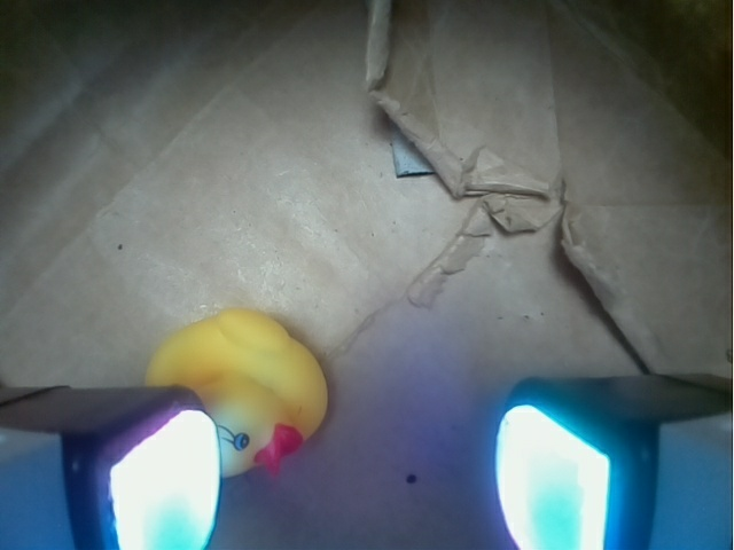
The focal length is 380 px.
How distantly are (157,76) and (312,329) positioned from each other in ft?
0.24

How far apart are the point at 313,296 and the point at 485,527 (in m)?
0.07

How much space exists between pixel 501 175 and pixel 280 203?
0.05 m

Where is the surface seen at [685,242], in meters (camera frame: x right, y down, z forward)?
(0.080, -0.009, 0.083)

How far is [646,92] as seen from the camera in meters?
0.09

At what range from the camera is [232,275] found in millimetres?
88

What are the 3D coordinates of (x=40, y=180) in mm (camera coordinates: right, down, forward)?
(-75, -24, 86)

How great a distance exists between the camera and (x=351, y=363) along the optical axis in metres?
0.09

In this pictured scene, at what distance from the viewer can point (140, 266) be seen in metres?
0.09

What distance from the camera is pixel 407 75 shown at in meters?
0.09

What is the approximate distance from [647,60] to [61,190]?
0.484ft

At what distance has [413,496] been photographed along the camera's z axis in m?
0.08

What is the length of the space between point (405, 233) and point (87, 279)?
0.251 ft

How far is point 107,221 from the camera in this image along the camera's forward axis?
89mm

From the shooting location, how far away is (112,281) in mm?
88

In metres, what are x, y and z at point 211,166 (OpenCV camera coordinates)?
(-0.033, -0.027, 0.090)

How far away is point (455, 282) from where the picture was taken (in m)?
0.09

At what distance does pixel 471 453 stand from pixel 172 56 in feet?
0.38
